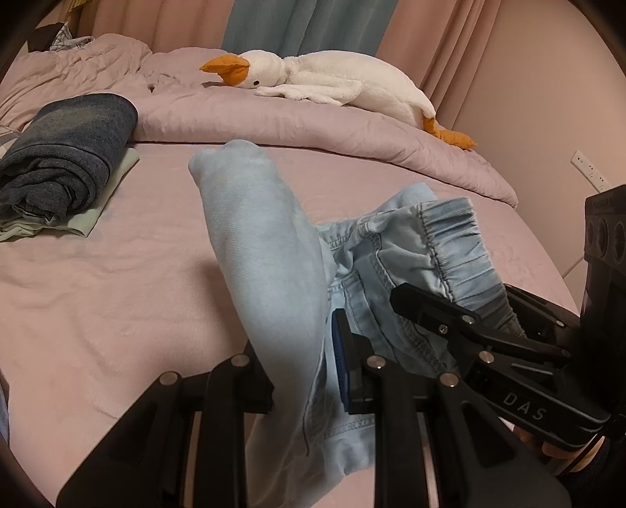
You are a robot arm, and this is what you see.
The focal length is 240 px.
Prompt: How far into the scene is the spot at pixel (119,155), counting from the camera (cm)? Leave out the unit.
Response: 22.6

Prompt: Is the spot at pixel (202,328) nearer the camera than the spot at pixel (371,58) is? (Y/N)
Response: Y

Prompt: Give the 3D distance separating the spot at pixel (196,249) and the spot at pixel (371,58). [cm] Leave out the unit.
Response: 72.3

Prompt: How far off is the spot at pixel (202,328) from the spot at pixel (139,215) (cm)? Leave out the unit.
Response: 16.2

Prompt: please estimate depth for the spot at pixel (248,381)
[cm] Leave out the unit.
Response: 7.2

